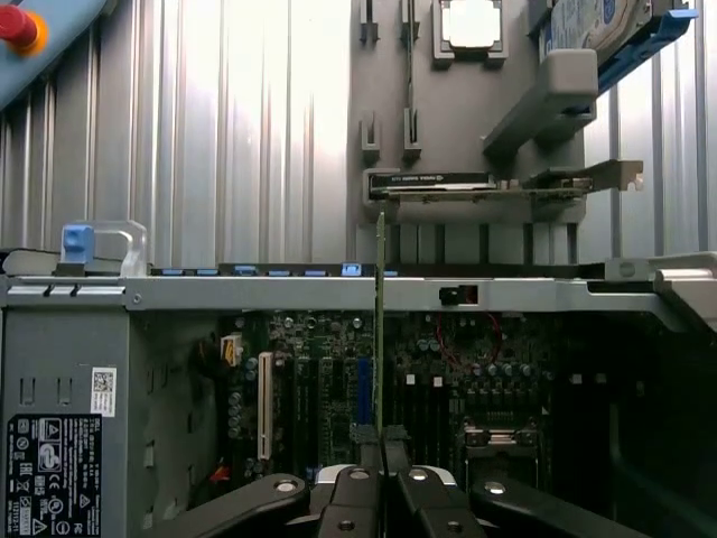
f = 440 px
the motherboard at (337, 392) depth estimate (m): 0.38
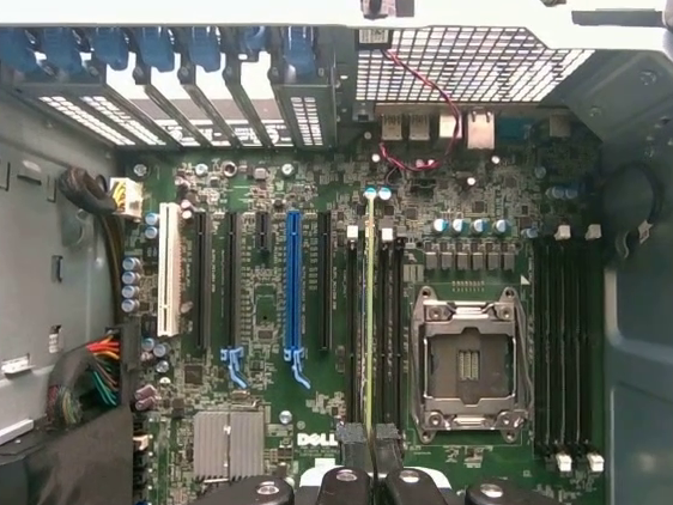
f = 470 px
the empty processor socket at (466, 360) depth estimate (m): 0.31
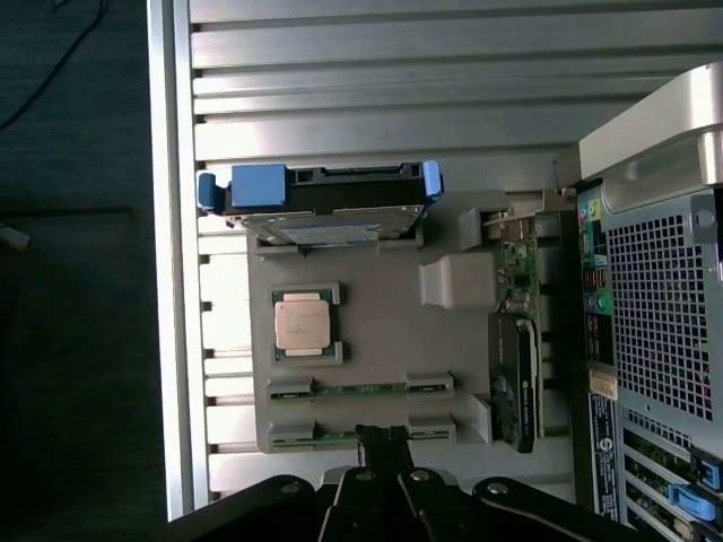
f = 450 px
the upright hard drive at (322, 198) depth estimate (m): 0.22
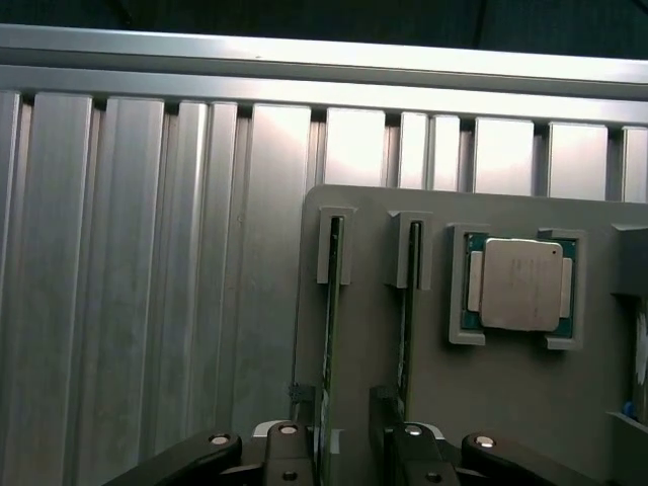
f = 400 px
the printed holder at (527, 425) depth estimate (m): 0.20
